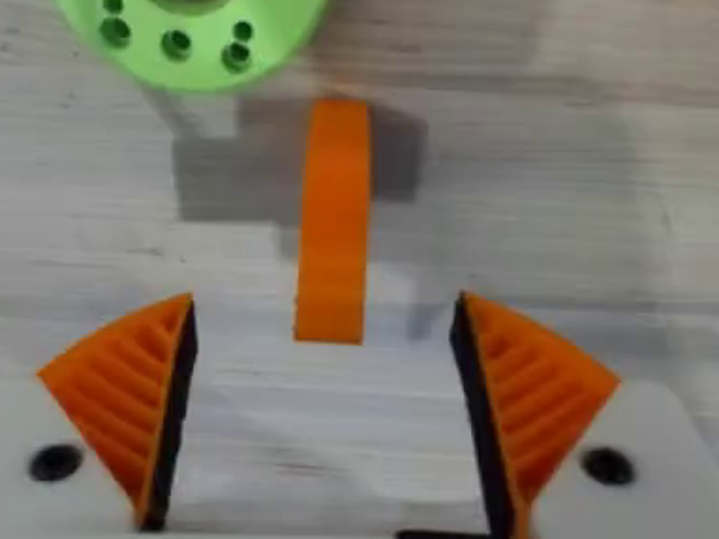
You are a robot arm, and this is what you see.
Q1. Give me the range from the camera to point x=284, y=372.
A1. 314 millimeters.

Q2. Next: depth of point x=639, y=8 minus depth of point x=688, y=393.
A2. -92 millimeters.

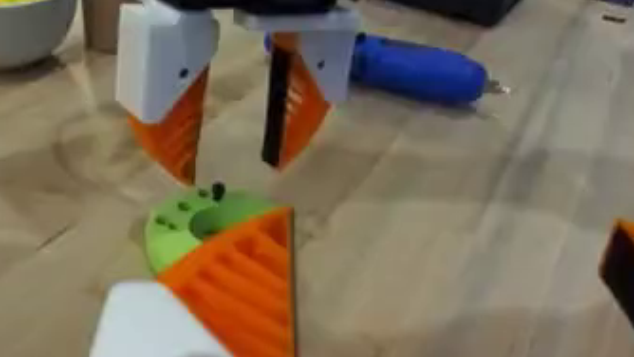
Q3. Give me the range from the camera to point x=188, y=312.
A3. 147 millimeters.

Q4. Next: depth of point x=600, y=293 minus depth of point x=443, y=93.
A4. -171 millimeters.

